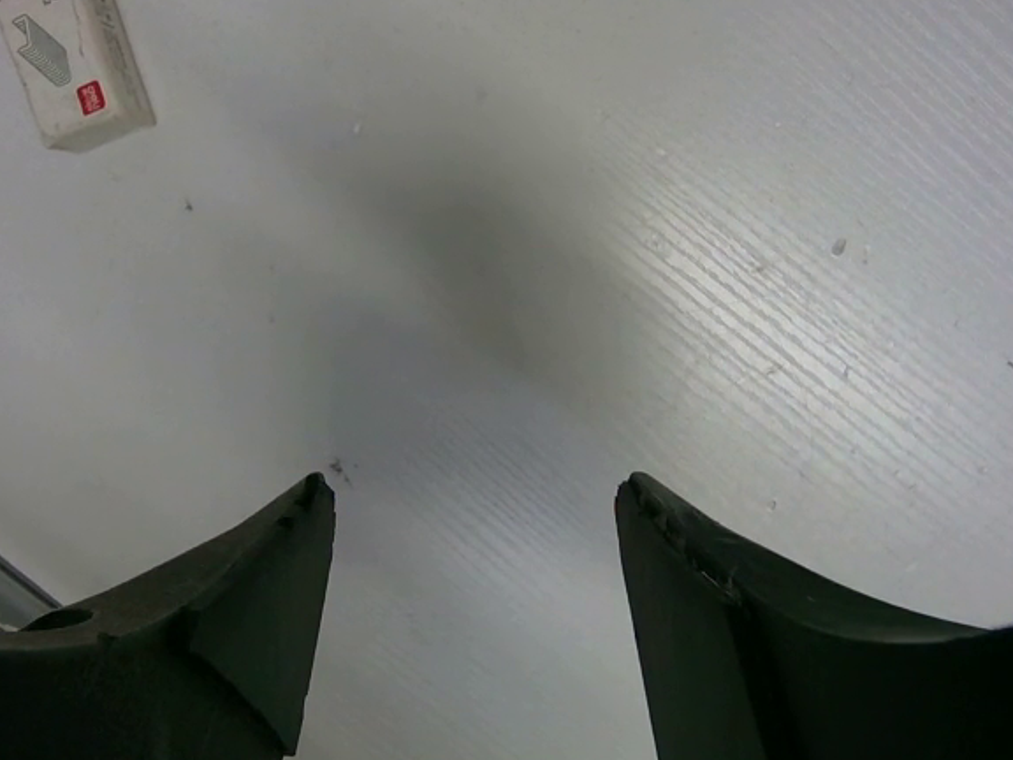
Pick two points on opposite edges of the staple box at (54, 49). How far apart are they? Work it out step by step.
Physical size ~ 3.3 cm
Endpoints: (14, 65), (121, 24)
Size in pixels = sqrt((121 - 14)**2 + (65 - 24)**2) = 115 px
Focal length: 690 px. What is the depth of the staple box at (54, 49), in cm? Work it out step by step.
Depth = focal length * physical size / size in pixels = 690 * 3.3 / 115 = 19.8 cm
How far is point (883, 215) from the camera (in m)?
0.19
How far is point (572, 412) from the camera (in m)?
0.21
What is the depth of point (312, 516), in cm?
12.7
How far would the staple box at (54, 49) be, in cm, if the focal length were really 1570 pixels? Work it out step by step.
Depth = focal length * physical size / size in pixels = 1570 * 3.3 / 115 = 45.1 cm
